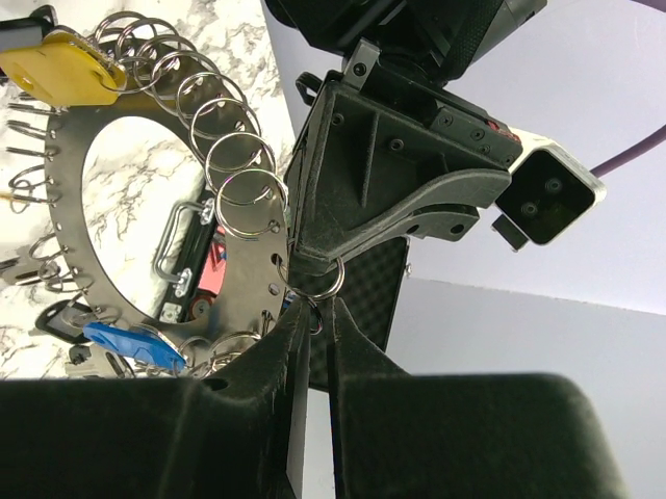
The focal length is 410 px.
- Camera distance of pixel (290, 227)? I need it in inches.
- I'd say 6.0 in.
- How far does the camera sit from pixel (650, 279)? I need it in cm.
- 74.3 cm.
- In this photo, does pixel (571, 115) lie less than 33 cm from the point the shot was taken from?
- no
